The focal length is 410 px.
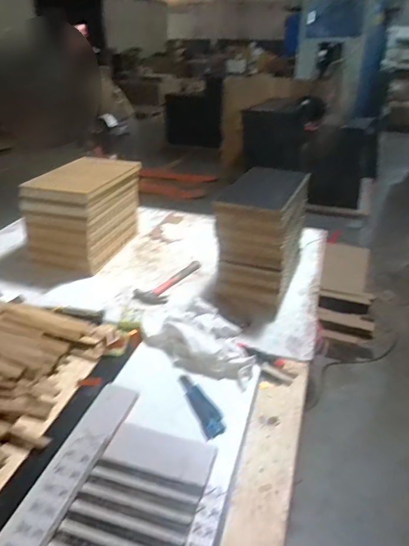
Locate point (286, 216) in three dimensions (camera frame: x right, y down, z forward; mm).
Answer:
(207, -143, 1038)

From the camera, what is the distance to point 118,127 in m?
2.063

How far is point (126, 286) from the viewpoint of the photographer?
129.1 centimetres

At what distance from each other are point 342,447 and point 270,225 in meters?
1.247

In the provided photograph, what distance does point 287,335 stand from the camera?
106.0 cm

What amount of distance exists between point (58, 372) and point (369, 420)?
147.1 cm

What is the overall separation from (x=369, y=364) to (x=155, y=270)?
1369 millimetres

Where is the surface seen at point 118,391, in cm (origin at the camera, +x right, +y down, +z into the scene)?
(-17.6, 24.2, 84.1)

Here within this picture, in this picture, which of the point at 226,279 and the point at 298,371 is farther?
the point at 226,279

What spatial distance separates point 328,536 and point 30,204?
4.940 feet

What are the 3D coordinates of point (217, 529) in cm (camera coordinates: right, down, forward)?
(2.0, 38.9, 62.6)

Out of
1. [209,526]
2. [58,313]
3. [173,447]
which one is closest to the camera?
[209,526]

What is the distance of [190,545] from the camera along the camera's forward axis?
60.2 cm

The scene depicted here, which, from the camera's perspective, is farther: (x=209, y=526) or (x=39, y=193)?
(x=39, y=193)

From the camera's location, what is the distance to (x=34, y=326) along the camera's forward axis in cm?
100.2

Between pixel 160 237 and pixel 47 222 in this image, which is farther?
pixel 160 237

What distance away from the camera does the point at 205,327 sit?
1.006 metres

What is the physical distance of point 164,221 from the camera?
163.9 centimetres

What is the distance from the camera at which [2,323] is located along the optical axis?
3.275ft

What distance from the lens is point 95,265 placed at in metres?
1.283

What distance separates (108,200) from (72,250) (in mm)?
190

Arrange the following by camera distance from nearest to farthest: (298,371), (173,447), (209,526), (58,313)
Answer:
(209,526), (173,447), (298,371), (58,313)

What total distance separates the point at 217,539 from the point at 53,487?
10.42 inches
